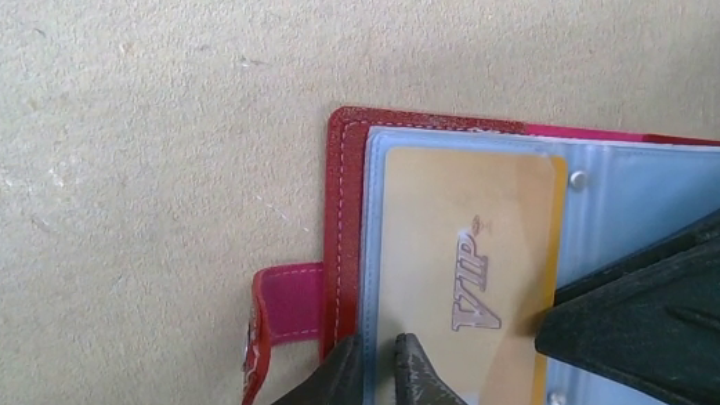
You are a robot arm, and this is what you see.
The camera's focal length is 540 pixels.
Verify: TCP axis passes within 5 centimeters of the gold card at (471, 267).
Yes.
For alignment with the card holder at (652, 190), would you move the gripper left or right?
right
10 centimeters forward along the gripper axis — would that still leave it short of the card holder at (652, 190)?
No.
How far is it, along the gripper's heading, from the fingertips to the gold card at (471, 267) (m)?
0.020
